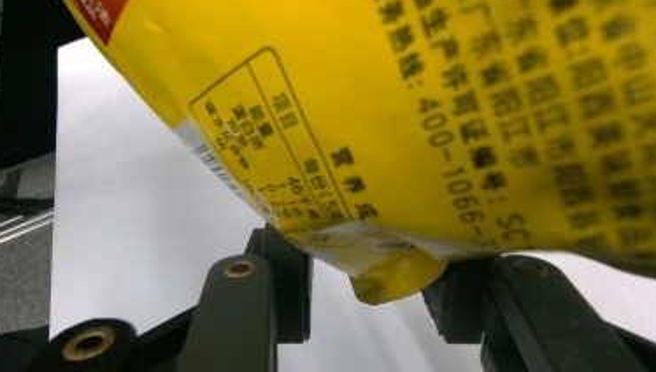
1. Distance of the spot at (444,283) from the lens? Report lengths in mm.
79
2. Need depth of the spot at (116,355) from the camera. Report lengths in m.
0.054
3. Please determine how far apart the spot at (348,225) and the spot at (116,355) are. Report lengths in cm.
3.8
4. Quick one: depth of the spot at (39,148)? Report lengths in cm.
122.7
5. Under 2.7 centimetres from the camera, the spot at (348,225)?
no
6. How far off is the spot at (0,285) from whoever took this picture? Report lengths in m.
1.065
